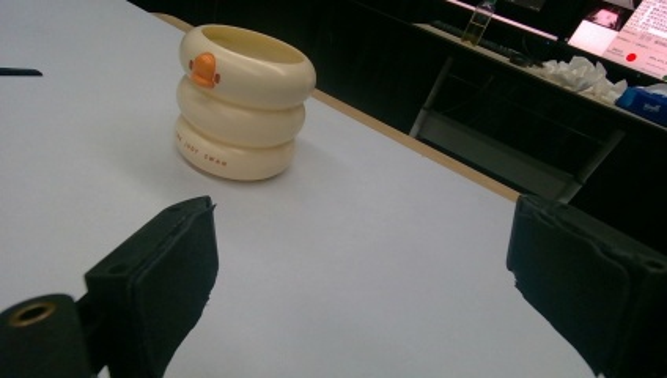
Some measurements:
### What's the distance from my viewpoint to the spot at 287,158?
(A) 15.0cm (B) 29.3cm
B

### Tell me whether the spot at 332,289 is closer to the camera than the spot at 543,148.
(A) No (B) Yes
B

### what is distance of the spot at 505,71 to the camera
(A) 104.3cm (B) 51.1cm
A

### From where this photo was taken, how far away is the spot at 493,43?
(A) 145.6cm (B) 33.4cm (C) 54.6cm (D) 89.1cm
A

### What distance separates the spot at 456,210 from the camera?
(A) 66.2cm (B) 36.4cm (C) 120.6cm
B

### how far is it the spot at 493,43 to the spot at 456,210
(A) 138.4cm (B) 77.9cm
A

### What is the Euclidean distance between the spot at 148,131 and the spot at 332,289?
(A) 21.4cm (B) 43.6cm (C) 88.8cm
A

